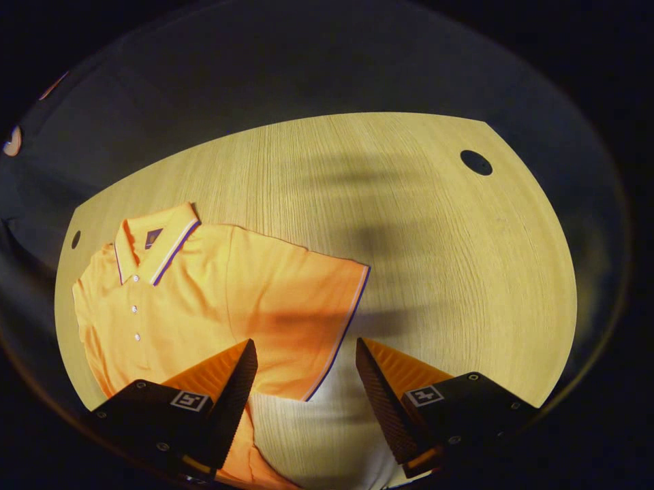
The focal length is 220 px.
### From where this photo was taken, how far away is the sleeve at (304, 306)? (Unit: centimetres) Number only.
18.4

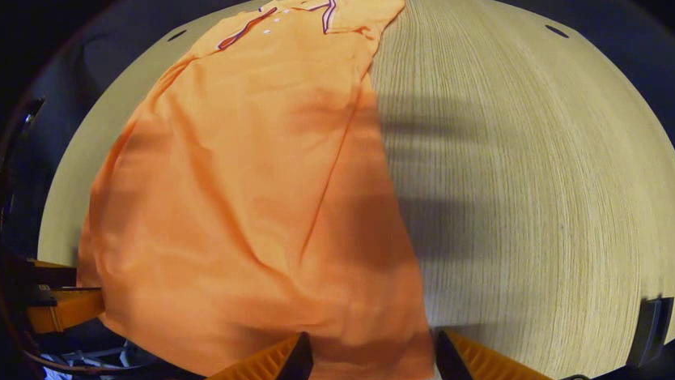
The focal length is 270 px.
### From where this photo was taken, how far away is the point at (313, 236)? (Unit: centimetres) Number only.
14.6

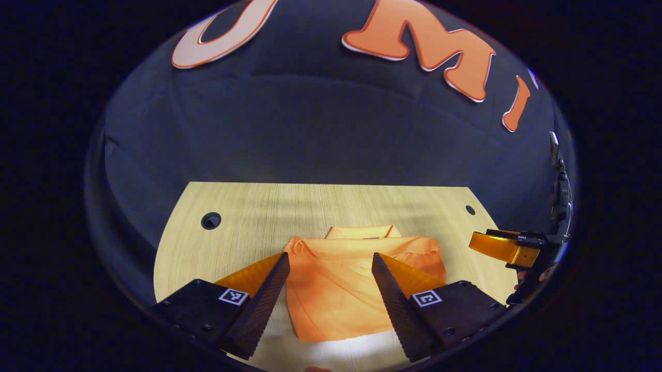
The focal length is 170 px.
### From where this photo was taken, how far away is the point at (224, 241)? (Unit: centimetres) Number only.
31.0

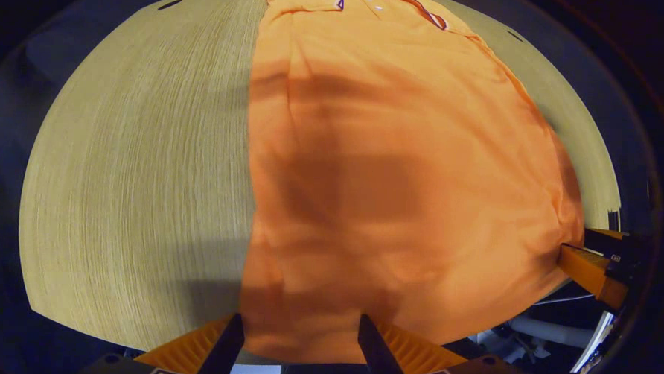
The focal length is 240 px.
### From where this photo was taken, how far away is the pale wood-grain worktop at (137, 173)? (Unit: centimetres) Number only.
13.3

